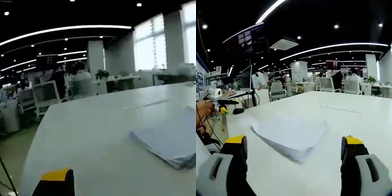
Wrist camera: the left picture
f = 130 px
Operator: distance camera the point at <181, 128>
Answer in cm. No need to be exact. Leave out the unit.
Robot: 35
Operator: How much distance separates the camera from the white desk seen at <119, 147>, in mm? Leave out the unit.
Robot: 325
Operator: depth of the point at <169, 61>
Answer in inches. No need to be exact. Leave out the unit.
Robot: 120
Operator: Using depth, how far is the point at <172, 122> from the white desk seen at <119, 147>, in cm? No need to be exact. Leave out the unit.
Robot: 22
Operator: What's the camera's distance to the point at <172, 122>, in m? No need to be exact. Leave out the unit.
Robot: 0.40
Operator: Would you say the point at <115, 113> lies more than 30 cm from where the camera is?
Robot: yes
